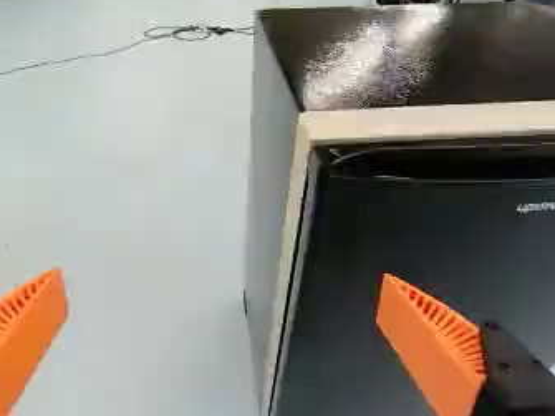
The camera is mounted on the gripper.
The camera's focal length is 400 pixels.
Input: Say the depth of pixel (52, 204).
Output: Seen from the camera, pixel (52, 204) lies at a depth of 139.5 centimetres.
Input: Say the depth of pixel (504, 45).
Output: Seen from the camera, pixel (504, 45) lies at a depth of 56.6 centimetres.
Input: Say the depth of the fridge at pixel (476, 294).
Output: Seen from the camera, the fridge at pixel (476, 294) lies at a depth of 52.1 centimetres.
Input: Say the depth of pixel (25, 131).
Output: Seen from the camera, pixel (25, 131) lies at a depth of 173.4 centimetres.
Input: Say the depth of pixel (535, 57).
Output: Seen from the camera, pixel (535, 57) lies at a depth of 54.1 centimetres.
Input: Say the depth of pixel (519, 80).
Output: Seen from the camera, pixel (519, 80) lies at a depth of 48.6 centimetres.
